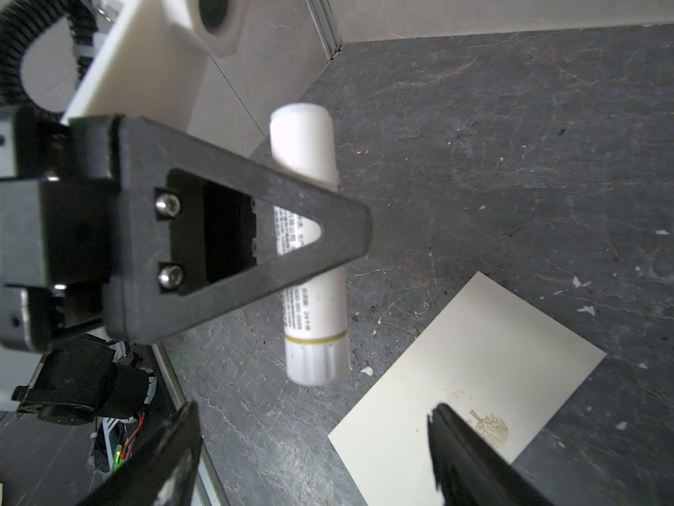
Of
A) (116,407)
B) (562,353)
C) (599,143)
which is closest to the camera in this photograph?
(562,353)

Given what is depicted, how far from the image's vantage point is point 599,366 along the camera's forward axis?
237mm

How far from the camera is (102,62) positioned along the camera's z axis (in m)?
0.092

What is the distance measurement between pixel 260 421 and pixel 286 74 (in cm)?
70.9

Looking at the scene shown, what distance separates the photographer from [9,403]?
26.8 cm

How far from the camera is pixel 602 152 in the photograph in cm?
31.7

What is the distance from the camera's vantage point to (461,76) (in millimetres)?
463

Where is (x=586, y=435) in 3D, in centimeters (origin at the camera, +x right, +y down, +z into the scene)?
(18.1, 12.4, 22.1)

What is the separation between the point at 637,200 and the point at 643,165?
0.039m

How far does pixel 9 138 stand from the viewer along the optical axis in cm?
6.7

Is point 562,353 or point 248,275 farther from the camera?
point 562,353

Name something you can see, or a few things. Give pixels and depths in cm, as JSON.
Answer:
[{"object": "tube", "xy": [311, 307], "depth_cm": 9.8}]

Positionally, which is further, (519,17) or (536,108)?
(519,17)

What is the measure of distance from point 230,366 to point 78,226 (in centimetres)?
33.7

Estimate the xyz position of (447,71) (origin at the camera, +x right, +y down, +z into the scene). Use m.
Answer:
(0.179, -0.279, 0.482)

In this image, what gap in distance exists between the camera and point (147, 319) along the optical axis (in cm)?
8.5

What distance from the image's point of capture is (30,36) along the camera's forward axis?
3.71 inches

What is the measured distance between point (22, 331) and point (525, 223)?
37.5cm
